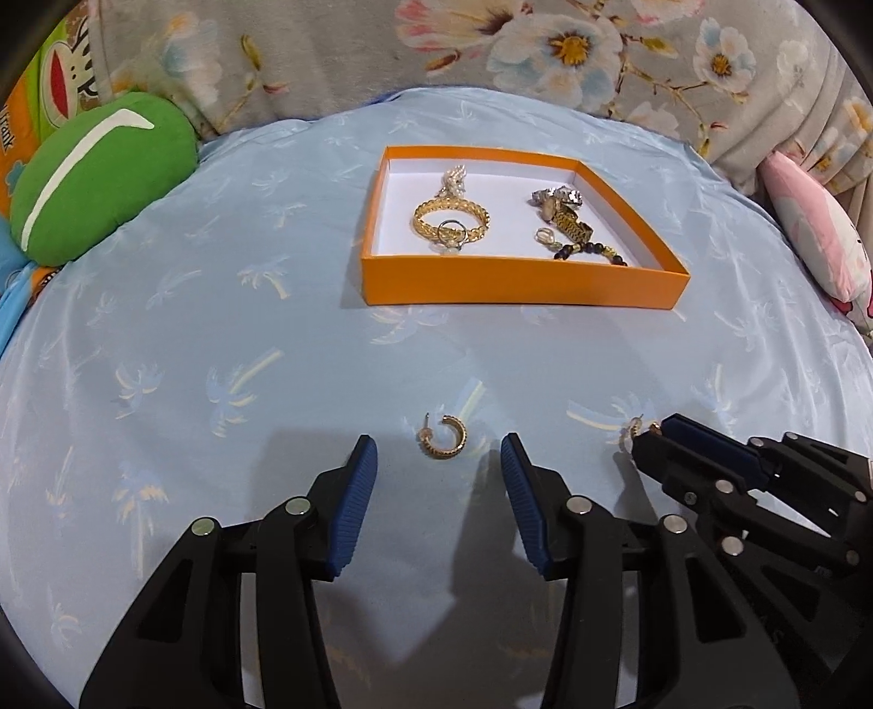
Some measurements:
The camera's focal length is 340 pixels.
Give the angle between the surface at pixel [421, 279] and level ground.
About 90 degrees.

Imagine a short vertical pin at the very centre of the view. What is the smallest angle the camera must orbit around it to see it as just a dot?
About 39 degrees.

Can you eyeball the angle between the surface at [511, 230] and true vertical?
About 90 degrees.

